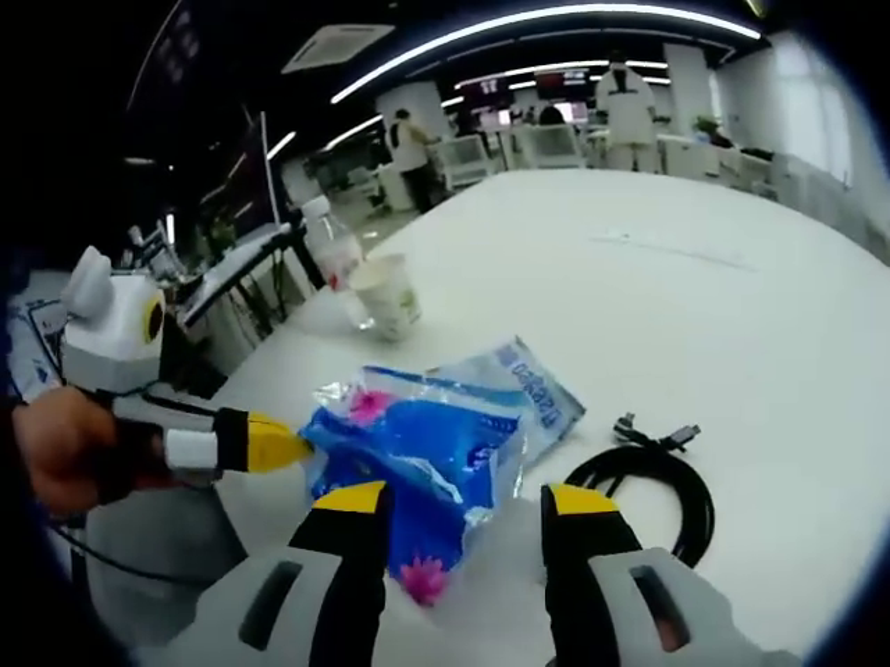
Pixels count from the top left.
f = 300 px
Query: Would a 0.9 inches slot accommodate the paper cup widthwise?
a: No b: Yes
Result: a
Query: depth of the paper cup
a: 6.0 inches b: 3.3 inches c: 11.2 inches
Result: c
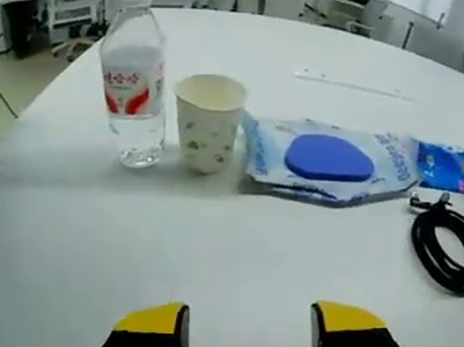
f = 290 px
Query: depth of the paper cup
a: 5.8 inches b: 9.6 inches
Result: b
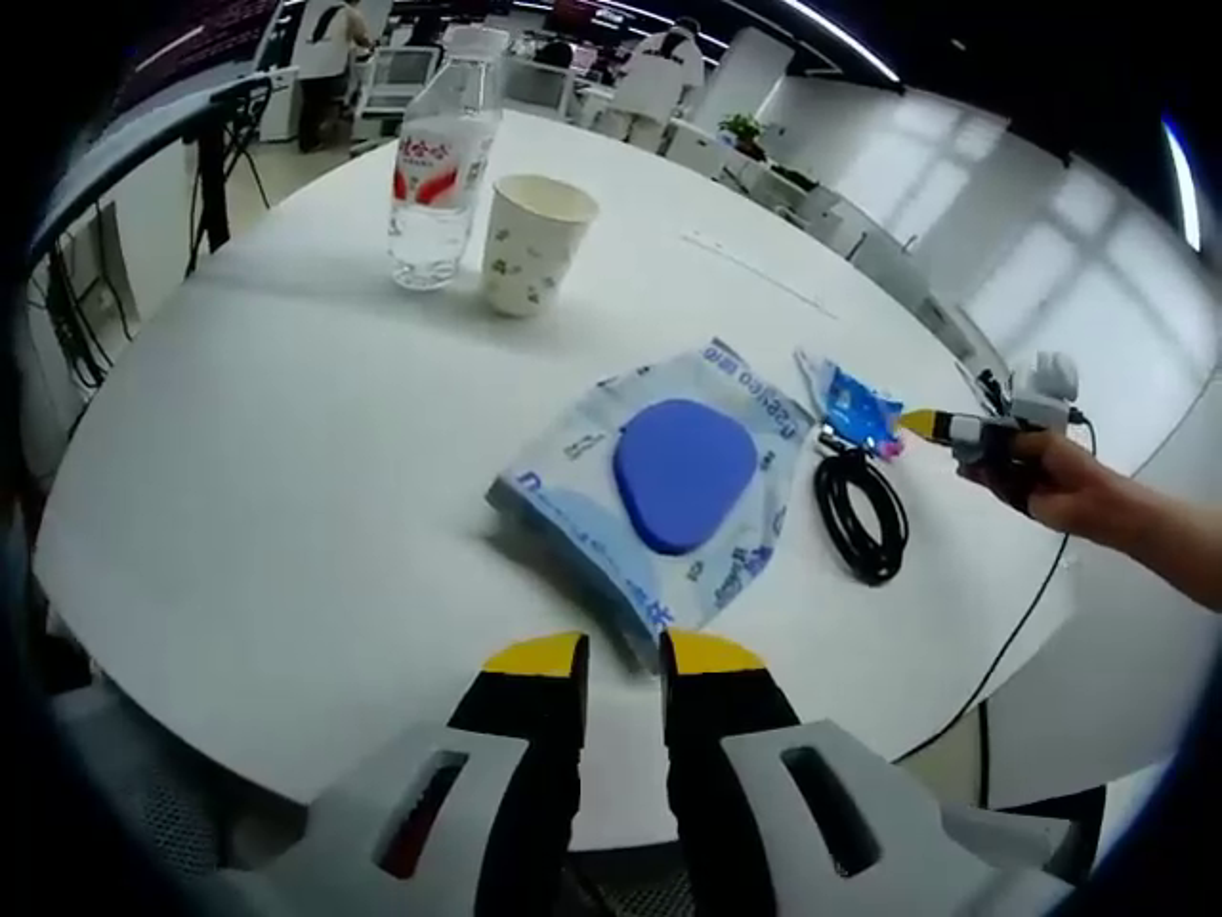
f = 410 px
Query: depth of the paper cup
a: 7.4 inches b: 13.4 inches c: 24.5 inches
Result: a
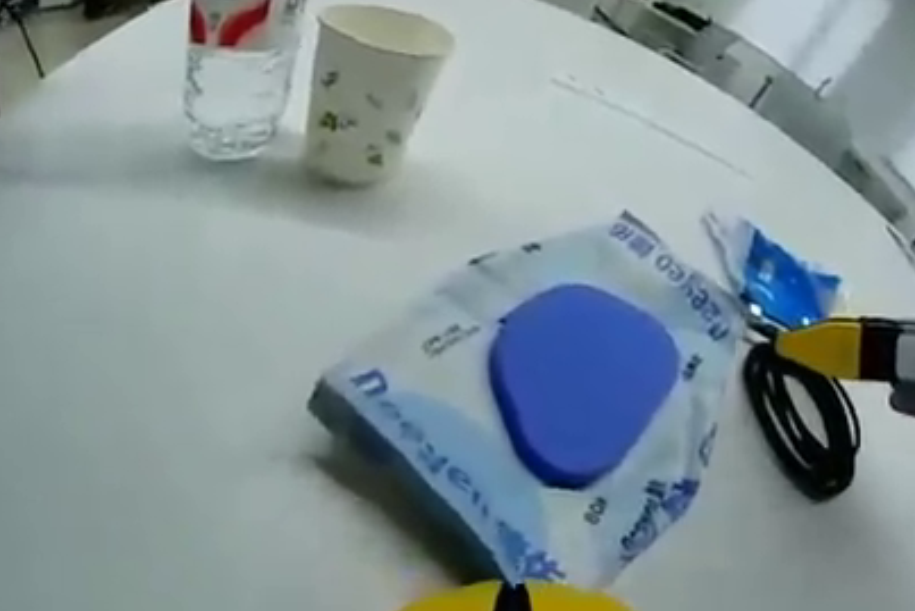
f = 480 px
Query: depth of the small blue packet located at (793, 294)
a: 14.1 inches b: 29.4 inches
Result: a
